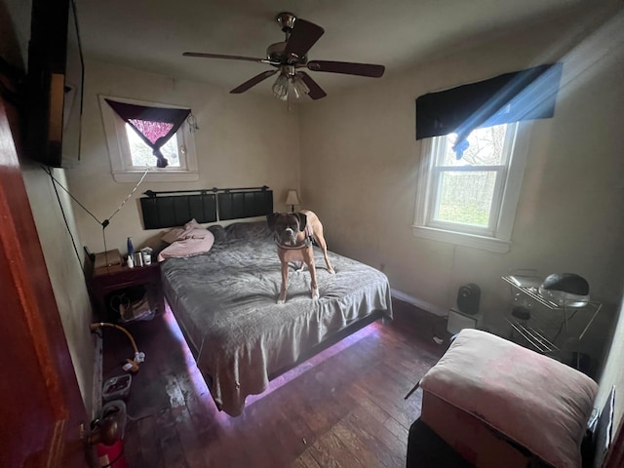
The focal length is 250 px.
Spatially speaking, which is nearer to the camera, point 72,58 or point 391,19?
point 72,58

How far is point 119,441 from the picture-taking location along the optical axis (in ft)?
3.83

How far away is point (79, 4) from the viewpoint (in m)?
1.57

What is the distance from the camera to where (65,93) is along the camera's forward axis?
1010 millimetres

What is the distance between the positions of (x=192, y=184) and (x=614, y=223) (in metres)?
3.97

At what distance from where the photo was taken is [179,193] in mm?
3160

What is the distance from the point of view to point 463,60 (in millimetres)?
2203

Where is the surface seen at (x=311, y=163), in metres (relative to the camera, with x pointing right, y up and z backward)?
(-0.01, 1.14, -3.98)

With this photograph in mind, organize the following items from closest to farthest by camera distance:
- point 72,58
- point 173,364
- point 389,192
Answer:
point 72,58, point 173,364, point 389,192

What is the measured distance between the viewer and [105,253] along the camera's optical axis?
271 centimetres

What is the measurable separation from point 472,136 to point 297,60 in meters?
1.72

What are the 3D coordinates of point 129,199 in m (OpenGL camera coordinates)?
(-2.10, 0.40, -2.85)

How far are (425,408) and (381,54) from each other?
2.70 m

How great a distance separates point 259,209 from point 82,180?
204cm

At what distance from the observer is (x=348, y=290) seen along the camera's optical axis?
6.83 feet

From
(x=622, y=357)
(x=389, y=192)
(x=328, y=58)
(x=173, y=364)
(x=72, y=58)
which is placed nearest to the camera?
(x=622, y=357)

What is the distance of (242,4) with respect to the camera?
1.62 metres

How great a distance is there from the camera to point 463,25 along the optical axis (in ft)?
6.03

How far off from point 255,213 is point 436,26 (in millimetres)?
2951

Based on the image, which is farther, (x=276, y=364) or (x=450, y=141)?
(x=450, y=141)

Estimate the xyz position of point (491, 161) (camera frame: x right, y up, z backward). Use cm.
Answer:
(160, 65, -221)

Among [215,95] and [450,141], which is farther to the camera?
[215,95]

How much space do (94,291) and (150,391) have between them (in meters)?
1.22
